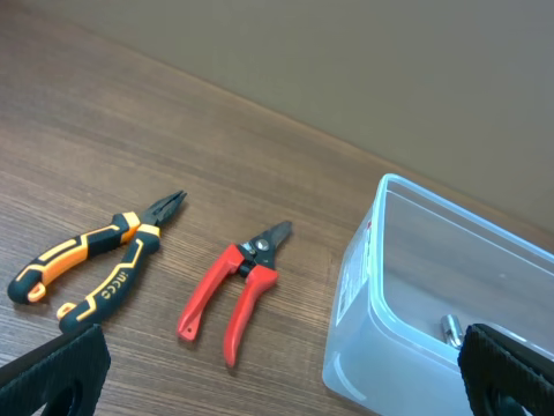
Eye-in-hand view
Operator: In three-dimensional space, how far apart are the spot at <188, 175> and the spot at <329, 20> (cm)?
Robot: 31.3 cm.
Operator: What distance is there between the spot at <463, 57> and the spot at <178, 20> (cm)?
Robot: 42.0 cm.
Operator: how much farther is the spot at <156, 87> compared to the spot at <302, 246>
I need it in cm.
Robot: 14.3 cm.
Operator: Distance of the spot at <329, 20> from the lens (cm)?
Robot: 52.9 cm.
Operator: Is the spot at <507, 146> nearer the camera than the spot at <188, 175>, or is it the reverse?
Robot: The spot at <188, 175>.
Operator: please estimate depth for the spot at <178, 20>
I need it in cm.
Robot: 55.6 cm.
